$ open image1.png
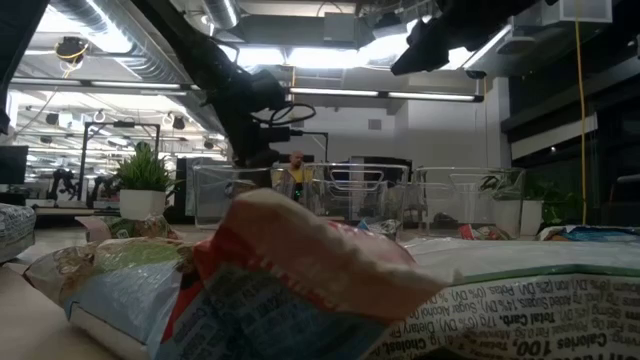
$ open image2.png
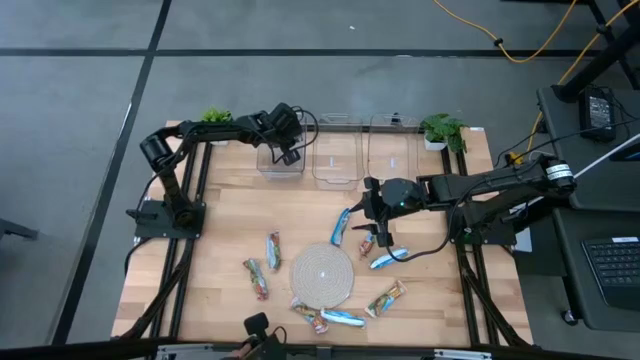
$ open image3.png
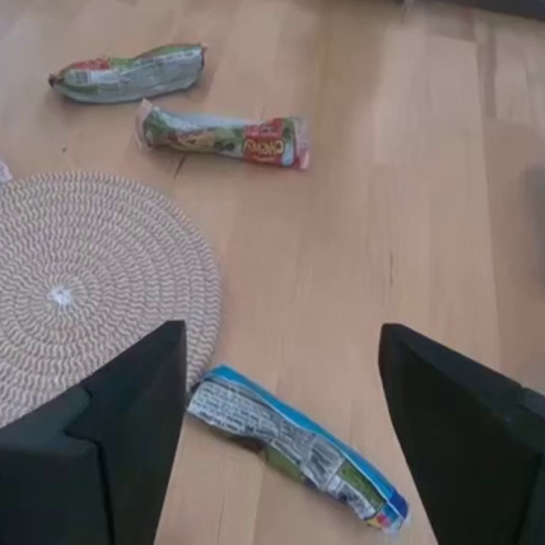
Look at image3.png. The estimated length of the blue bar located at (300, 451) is 12.4 centimetres.
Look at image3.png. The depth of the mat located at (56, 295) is 30.5 centimetres.
